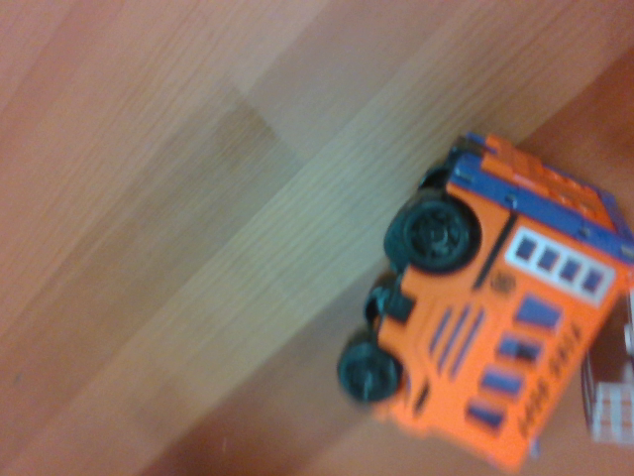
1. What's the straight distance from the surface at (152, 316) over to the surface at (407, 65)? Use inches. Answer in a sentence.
From the surface at (152, 316) to the surface at (407, 65) it is 5.8 inches.
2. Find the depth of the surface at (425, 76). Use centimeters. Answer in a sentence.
Measured from the camera, the surface at (425, 76) is 19.9 centimeters away.
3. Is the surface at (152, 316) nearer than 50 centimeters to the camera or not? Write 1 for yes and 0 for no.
1
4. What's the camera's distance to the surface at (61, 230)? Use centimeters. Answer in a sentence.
The z-distance from the camera to the surface at (61, 230) is 25.5 centimeters.
